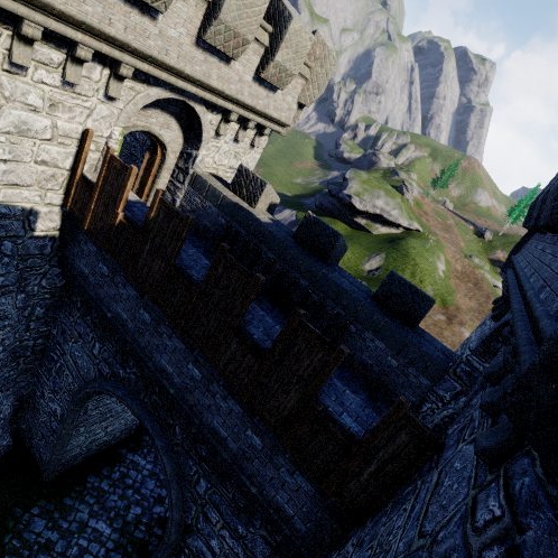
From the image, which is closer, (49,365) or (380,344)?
(380,344)

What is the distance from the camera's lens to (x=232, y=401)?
7330mm

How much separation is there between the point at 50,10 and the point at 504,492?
31.3 ft

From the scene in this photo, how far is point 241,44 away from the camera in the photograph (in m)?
9.29

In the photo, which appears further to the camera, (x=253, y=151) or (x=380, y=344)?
(x=253, y=151)

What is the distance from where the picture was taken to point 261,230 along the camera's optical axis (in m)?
10.8

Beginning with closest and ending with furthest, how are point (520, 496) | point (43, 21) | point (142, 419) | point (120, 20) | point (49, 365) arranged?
point (520, 496) → point (43, 21) → point (120, 20) → point (142, 419) → point (49, 365)

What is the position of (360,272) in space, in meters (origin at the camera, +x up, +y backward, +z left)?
(0.81, -43.22, -9.75)

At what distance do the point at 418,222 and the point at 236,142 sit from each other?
48.9 meters

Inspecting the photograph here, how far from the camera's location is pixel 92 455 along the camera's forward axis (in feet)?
47.8

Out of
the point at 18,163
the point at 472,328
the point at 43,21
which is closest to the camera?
the point at 43,21

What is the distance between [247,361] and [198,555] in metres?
6.00

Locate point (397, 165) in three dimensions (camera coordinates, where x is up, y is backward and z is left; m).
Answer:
(23.76, -74.09, -24.58)

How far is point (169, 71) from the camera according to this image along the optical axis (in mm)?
8828

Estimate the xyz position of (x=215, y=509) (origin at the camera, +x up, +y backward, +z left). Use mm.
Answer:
(-5401, -8633, 1492)

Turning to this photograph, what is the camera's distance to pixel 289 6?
10398mm

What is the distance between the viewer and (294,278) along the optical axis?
10.2 meters

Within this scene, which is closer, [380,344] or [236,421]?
[236,421]

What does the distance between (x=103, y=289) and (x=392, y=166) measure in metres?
72.0

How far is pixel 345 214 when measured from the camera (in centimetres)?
5336

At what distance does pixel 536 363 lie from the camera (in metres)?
2.24

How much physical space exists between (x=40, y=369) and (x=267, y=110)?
12.0 m

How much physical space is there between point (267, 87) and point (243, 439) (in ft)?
34.3
